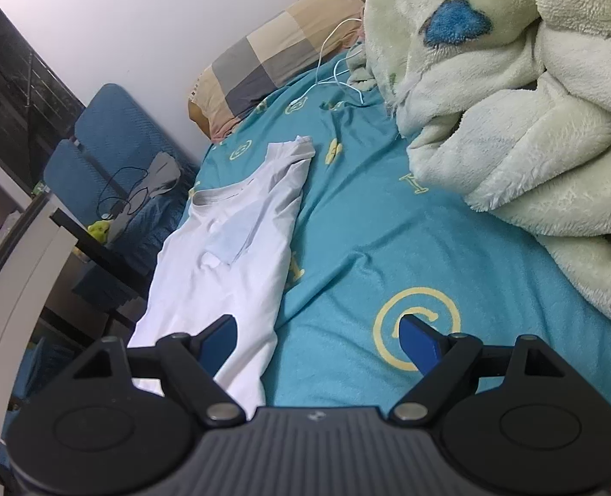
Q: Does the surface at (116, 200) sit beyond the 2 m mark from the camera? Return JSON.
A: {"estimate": false}
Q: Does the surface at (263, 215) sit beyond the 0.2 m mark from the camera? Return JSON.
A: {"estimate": true}
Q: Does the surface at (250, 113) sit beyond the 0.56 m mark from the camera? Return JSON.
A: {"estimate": true}
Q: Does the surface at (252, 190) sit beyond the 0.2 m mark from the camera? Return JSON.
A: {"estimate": true}
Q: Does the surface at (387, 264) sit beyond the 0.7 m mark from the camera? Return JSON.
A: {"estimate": false}
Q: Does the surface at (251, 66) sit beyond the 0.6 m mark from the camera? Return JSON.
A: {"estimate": true}
